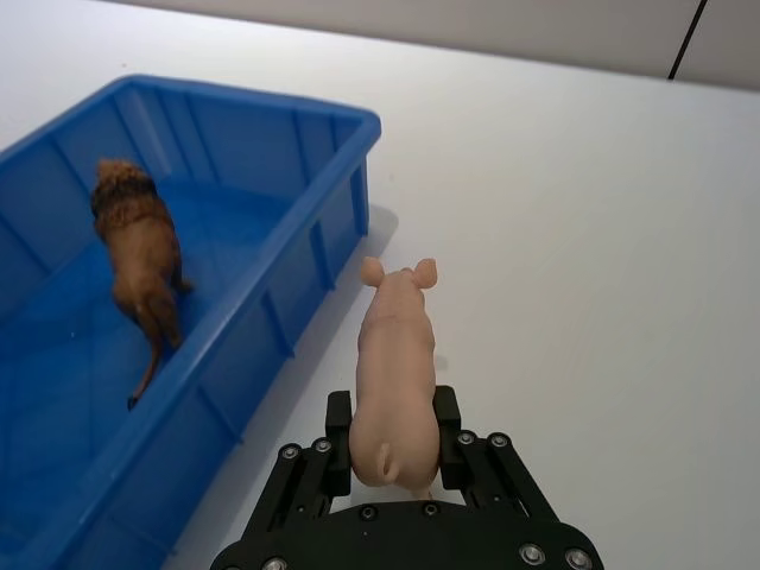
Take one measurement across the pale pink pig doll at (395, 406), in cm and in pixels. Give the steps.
Real size ≈ 7.8 cm
Endpoints: (392, 485), (401, 270)
Apparent size = √((401 − 392)² + (485 − 270)²) = 215 px
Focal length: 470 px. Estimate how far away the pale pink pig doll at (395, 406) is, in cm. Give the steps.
Depth = focal length × real size ÷ apparent size = 470 × 7.8 ÷ 215 = 17.1 cm
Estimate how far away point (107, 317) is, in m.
0.255
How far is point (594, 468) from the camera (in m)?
0.195
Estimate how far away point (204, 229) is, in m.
0.300
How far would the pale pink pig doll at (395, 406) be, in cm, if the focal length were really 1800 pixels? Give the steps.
Depth = focal length × real size ÷ apparent size = 1800 × 7.8 ÷ 215 = 65.3 cm
